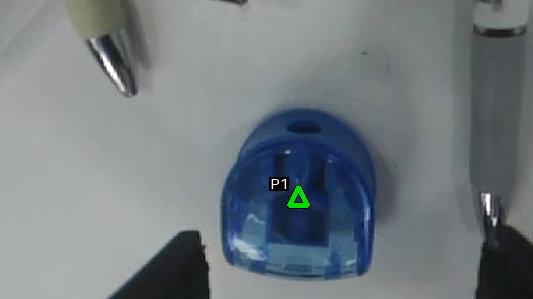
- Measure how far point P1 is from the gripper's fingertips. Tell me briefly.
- That's about 0.029 meters.
